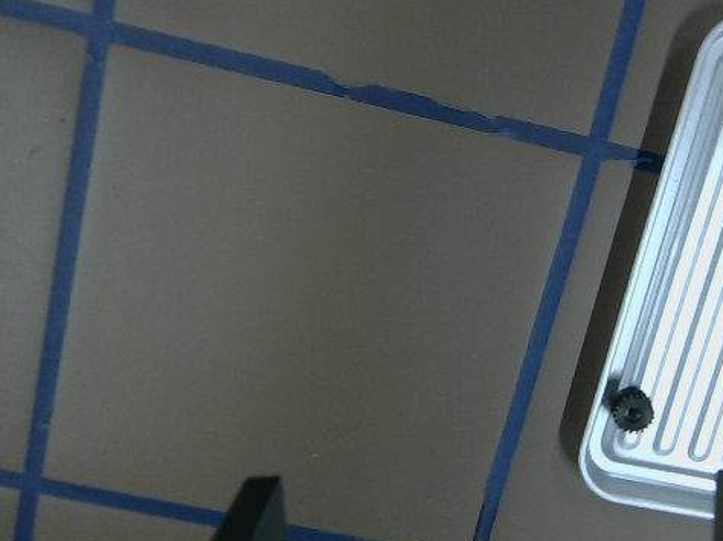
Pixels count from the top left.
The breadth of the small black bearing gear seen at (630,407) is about 21 millimetres.
